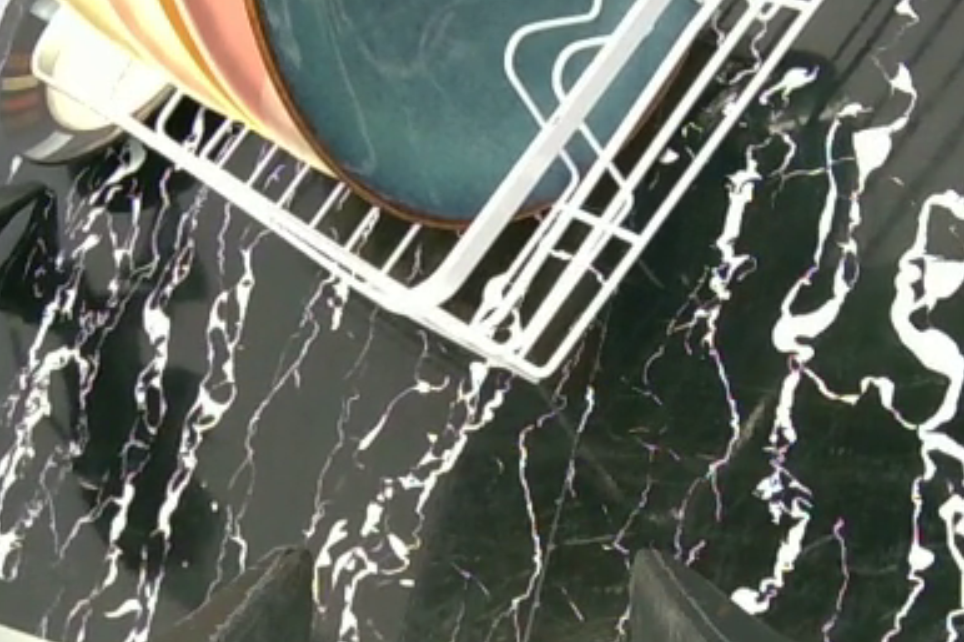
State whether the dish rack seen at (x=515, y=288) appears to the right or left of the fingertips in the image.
right
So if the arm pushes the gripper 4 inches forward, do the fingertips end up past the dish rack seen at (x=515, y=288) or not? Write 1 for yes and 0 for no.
0
